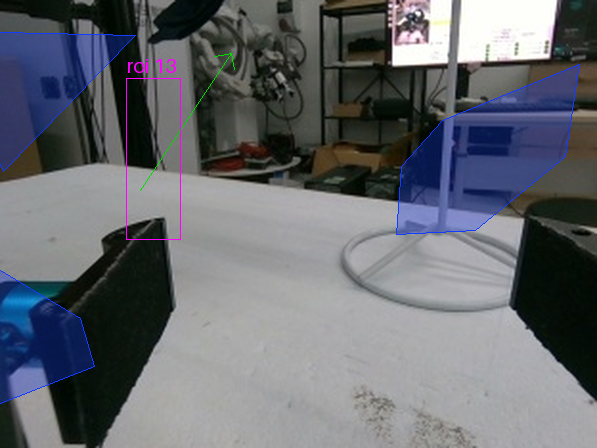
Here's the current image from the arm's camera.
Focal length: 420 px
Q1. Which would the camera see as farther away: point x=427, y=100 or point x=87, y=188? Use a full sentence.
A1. Out of point x=427, y=100 and point x=87, y=188, the one further from the camera is point x=427, y=100.

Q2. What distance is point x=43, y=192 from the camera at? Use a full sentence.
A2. Point x=43, y=192 sits 0.540 m from the camera.

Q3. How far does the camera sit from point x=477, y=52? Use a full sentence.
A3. The z-distance from the camera to point x=477, y=52 is 1.575 m.

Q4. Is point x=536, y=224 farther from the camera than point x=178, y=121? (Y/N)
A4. N

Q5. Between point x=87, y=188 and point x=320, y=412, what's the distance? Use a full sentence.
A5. The estimated distance from point x=320, y=412 to point x=87, y=188 is 0.489 m.

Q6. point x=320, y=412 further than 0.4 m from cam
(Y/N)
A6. N

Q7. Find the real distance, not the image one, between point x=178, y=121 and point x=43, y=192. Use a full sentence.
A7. In the real scene, point x=178, y=121 and point x=43, y=192 are separated by 2.003 m, point to point.

